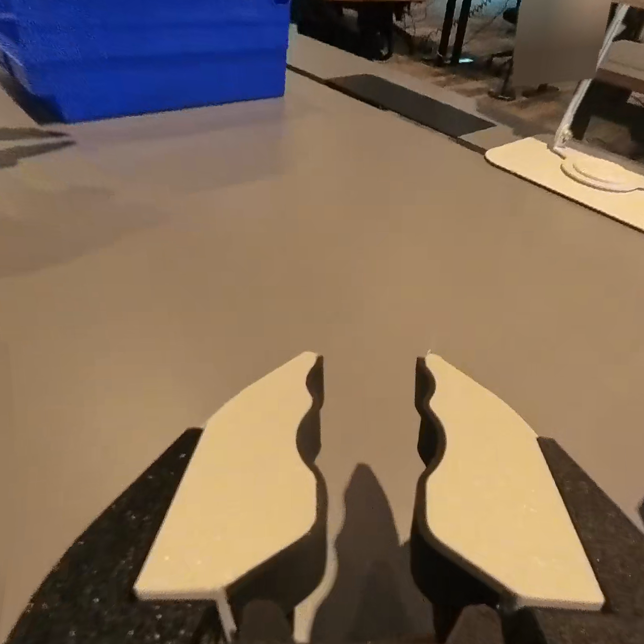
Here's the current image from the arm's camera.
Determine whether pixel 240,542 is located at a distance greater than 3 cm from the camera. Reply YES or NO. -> YES
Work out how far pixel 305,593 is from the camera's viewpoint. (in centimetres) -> 7.0 cm, roughly.
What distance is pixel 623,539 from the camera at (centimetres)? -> Depth: 5.9 cm.
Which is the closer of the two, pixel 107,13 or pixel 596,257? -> The nearer one is pixel 596,257.
